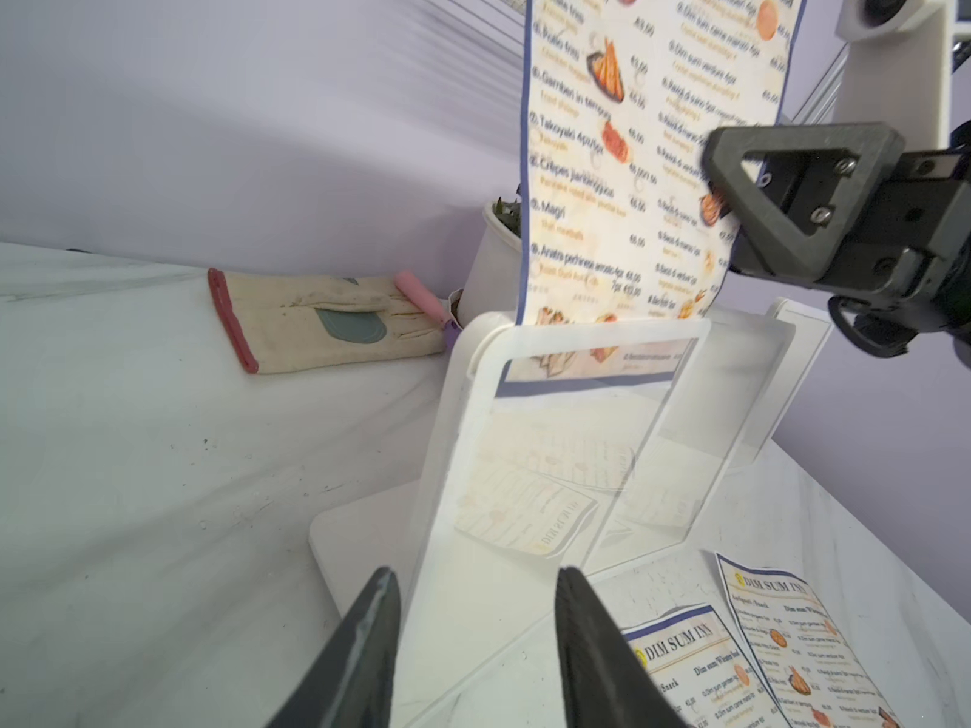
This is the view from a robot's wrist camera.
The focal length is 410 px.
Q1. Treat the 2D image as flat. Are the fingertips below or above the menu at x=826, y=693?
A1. above

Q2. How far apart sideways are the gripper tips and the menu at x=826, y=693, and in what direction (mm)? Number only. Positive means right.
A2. 289

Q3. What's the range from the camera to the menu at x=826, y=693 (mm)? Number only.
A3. 342

